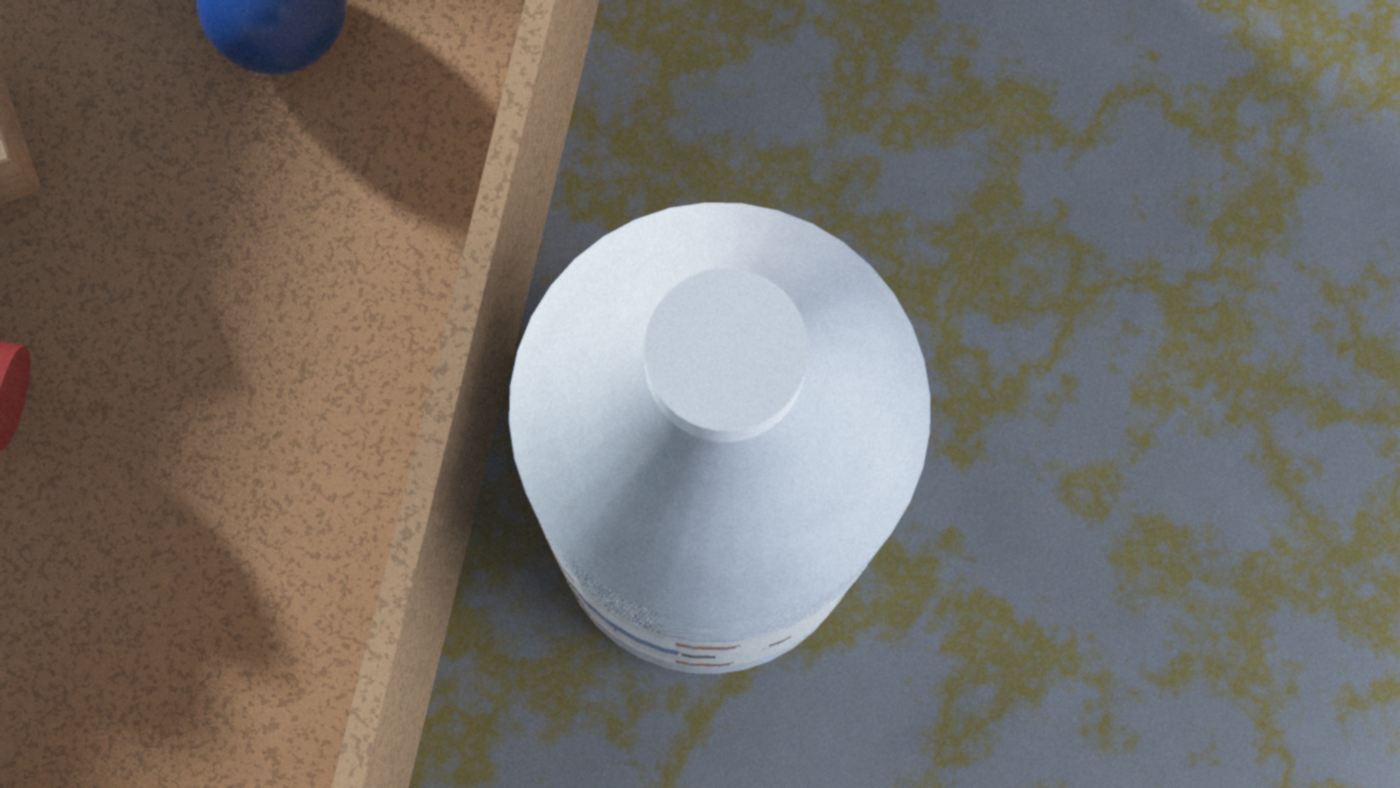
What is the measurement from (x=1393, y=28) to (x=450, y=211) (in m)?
0.284

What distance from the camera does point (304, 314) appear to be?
0.840 meters

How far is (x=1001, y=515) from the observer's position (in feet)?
2.744

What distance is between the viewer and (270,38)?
2.674 feet

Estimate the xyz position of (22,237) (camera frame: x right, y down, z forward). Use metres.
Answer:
(-0.197, -0.045, 0.843)

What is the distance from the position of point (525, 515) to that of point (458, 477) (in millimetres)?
72

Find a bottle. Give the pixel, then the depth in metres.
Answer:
[717,430], 0.526 metres

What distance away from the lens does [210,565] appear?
829mm

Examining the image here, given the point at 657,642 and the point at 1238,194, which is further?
the point at 1238,194

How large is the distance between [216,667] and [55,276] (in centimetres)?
12.3

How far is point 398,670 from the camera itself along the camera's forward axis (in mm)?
727

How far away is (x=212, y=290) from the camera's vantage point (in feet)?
2.759

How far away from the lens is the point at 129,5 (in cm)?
85.3

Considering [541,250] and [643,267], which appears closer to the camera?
[643,267]

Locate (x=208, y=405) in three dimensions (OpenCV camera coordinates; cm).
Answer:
(-14.2, 0.3, 83.6)

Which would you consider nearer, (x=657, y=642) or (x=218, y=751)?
(x=657, y=642)

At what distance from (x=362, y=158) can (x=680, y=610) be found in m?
0.290

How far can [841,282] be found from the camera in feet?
1.935
